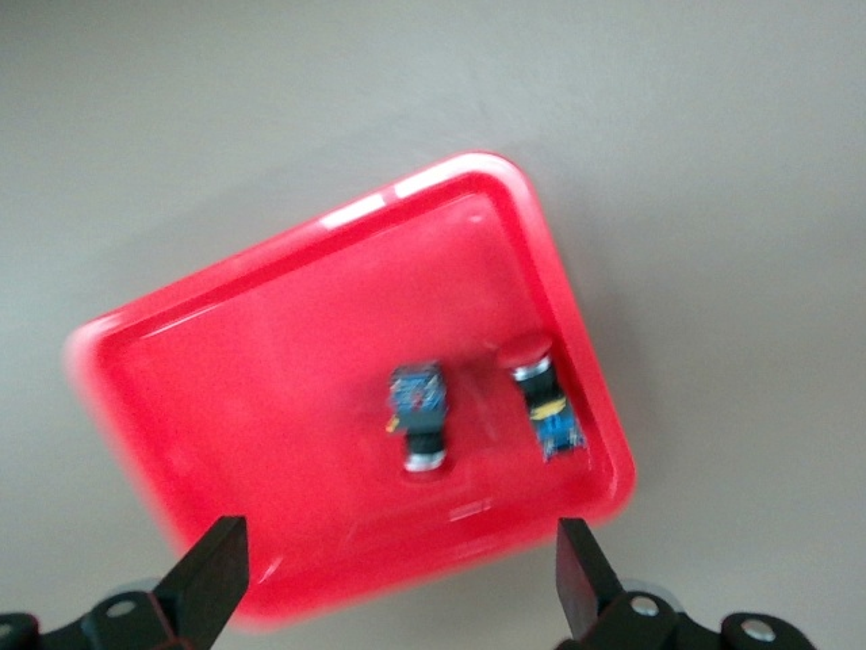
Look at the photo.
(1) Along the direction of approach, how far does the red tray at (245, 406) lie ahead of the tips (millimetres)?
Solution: 224 millimetres
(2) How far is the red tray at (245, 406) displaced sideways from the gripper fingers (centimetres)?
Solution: left by 13.2 centimetres
